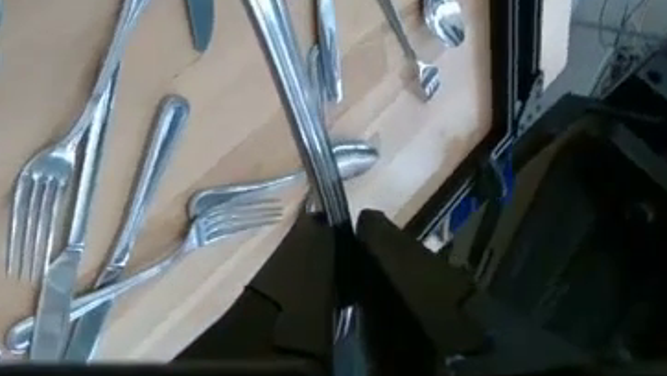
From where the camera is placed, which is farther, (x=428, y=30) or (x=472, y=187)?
(x=472, y=187)

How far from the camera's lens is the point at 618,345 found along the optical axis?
124 mm

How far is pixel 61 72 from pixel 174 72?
0.232 ft

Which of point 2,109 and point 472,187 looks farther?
point 472,187

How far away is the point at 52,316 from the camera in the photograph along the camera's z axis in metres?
0.34

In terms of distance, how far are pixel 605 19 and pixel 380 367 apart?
3.93 metres

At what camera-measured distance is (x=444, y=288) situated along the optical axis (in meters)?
0.08

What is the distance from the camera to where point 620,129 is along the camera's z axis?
0.377 ft

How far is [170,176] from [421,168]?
0.32 metres

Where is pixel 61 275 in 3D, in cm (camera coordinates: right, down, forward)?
(-15.6, 5.0, 33.6)

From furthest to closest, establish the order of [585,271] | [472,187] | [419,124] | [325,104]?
[472,187]
[419,124]
[325,104]
[585,271]

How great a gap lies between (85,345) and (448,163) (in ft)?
1.43

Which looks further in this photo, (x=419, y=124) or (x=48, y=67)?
(x=419, y=124)

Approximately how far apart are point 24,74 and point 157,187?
11.4 centimetres

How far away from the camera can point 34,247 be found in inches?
12.42

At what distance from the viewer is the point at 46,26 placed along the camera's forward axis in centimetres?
27.4

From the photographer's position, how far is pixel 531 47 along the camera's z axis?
2.284 feet

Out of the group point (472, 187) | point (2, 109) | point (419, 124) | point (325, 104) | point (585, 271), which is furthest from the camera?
point (472, 187)

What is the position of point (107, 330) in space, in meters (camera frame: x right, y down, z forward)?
(-0.145, 0.092, 0.381)

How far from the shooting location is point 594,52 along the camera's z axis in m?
3.61

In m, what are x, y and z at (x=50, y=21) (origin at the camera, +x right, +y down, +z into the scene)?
(-0.137, -0.081, 0.275)

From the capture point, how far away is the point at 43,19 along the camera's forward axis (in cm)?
27.1

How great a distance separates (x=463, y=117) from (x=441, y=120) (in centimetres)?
5.1
